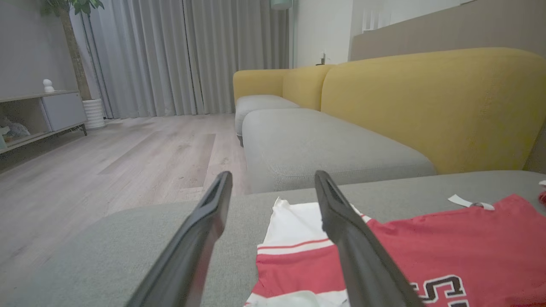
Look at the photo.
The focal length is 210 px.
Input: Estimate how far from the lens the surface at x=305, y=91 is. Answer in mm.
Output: roughly 1844 millimetres
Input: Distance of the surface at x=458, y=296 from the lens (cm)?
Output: roughly 19.1 centimetres
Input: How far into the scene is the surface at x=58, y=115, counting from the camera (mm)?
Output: roughly 1850 millimetres
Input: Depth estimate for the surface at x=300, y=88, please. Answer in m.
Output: roughly 1.958 metres
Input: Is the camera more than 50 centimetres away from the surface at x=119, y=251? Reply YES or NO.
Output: NO
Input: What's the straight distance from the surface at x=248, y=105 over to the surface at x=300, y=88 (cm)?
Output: roughly 52.5 centimetres
